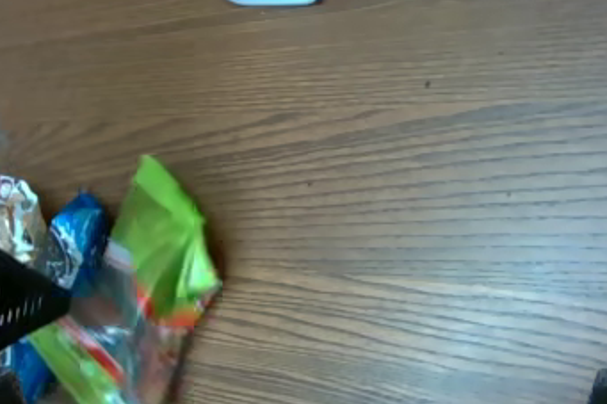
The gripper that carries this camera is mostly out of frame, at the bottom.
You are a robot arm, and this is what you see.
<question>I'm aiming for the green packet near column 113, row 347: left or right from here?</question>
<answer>Left</answer>
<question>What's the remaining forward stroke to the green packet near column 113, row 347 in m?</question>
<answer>0.260 m</answer>
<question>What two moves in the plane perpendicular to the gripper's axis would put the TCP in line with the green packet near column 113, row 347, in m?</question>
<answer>Left: 0.140 m / down: 0.209 m</answer>
